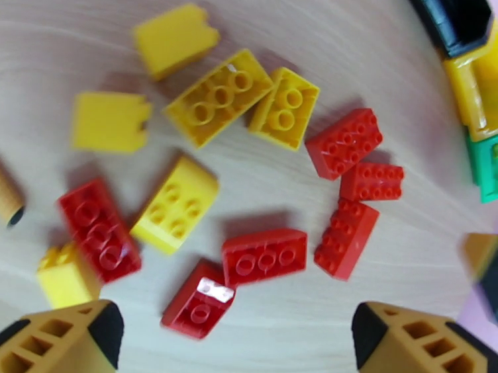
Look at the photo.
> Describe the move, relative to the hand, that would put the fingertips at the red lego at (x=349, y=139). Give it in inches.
right: 3.3 inches, then up: 1.0 inches, then forward: 5.0 inches
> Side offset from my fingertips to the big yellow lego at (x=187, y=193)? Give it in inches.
left: 1.2 inches
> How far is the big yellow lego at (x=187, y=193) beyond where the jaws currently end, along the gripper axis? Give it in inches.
3.5 inches
